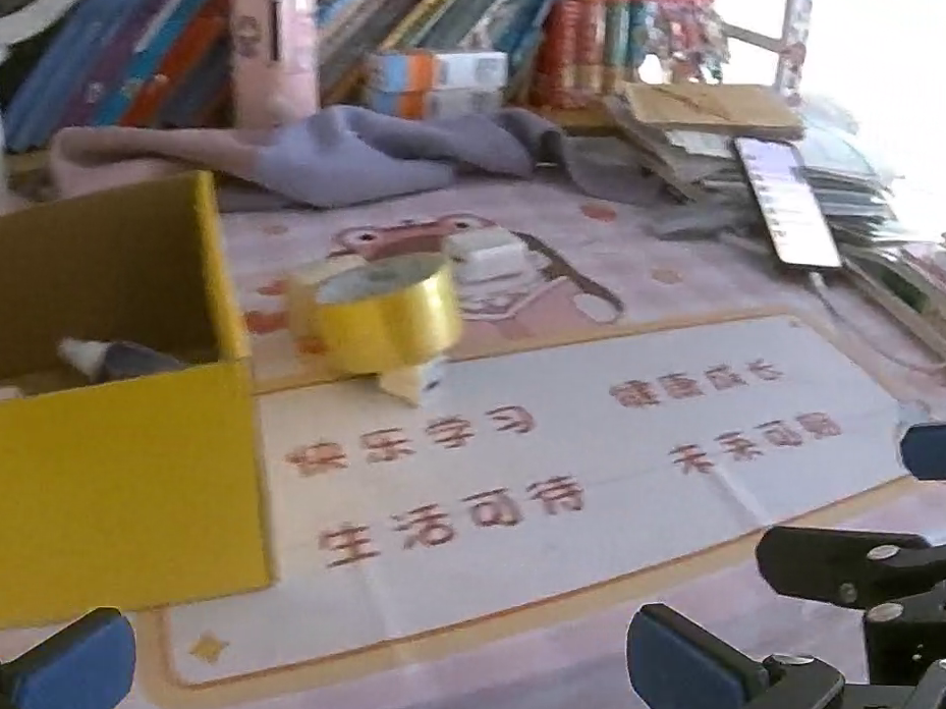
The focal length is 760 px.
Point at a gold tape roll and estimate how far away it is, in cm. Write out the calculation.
Pixel: (383, 317)
Opposite edges: (318, 330), (456, 300)
Size in pixels = √((456 − 318)² + (330 − 300)²) = 141 px
Actual size ≈ 8.0 cm
Distance = focal length × actual size ÷ size in pixels = 760 × 8.0 ÷ 141 = 43.1 cm
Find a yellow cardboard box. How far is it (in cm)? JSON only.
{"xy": [55, 505], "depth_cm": 26.1}
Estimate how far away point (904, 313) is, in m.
0.534
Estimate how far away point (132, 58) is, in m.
0.693
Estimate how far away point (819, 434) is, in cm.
41.7
